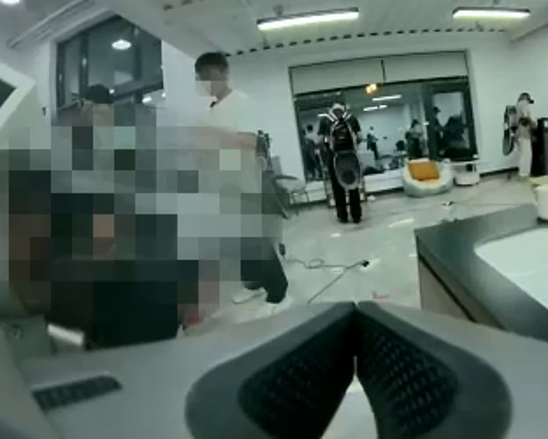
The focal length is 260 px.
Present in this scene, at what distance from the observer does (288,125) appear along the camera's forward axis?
4.567 metres

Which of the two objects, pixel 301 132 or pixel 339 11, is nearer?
pixel 339 11

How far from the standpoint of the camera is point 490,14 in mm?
1900

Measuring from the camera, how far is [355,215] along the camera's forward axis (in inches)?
124.38

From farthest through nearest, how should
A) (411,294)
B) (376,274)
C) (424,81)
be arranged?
(424,81) → (376,274) → (411,294)

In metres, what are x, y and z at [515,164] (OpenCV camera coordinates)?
(4.412, -0.900, 3.511)

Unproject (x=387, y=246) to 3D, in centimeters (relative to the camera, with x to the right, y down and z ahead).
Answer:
(104.2, 28.3, 235.1)

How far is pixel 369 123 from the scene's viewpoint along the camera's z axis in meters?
4.345

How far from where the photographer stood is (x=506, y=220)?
586 mm

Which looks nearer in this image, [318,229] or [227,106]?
[227,106]

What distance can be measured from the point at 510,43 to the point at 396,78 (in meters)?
2.478

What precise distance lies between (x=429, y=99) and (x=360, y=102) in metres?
1.324

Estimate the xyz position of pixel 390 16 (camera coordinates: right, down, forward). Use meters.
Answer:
(1.558, -2.989, 2.926)

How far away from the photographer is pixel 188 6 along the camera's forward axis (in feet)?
8.226

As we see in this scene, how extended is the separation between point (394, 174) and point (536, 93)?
3073 millimetres

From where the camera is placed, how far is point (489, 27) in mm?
2867

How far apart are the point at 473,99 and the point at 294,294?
15.289ft

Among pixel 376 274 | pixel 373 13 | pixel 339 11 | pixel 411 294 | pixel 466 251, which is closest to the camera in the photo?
pixel 466 251

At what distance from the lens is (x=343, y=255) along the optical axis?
2.436 m

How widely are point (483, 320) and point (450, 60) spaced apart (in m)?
5.280

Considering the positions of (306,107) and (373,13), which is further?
(306,107)

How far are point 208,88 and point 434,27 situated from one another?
4.151m

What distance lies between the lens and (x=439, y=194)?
3527 mm
